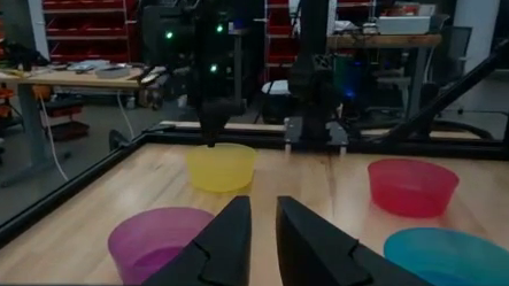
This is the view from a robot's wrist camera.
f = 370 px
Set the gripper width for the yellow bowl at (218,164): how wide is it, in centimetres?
10.6 cm
